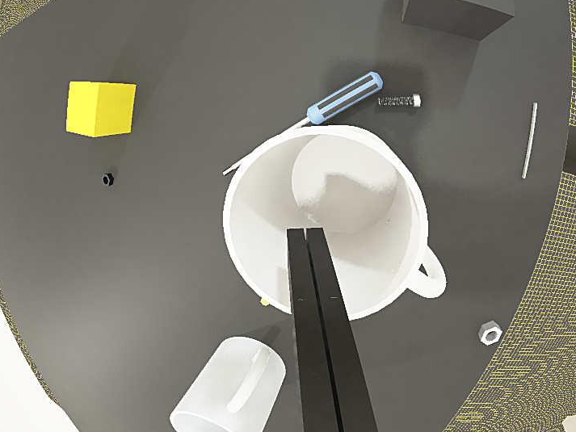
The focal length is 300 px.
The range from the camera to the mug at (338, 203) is 22.2 cm.
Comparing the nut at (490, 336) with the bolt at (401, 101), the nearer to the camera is the bolt.
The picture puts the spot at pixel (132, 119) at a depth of 25.3 cm.
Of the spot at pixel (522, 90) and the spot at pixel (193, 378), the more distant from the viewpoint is the spot at pixel (193, 378).
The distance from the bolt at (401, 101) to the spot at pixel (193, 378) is 40.0 cm.
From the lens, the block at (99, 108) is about 20.9 cm away.
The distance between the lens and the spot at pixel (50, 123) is 29.0 cm.
